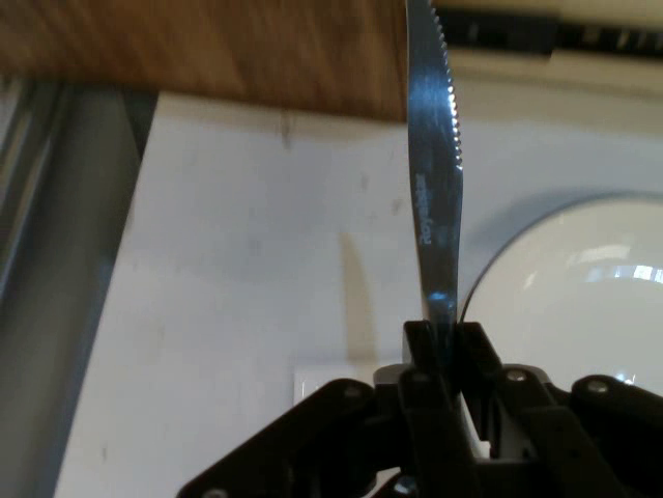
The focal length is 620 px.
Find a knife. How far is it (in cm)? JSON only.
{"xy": [435, 175], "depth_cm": 17.5}
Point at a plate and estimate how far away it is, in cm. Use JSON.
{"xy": [580, 301], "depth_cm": 34.8}
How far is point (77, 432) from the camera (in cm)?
38.6
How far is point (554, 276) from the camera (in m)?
0.35
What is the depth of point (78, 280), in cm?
42.5
